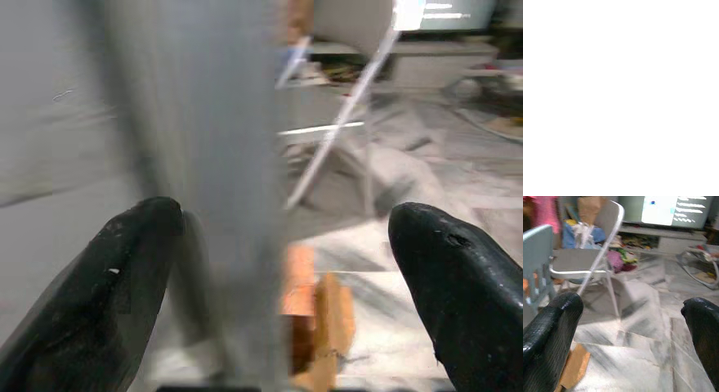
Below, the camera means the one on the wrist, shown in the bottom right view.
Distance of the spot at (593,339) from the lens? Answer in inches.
About 40.9 inches from the camera.
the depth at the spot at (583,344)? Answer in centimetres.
100.1 centimetres from the camera.
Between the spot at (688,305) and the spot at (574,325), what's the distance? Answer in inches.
Somewhere around 2.7 inches.
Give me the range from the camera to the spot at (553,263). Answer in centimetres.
Close to 96.6 centimetres.
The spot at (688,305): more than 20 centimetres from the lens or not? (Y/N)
N
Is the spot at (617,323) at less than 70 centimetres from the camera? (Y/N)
N
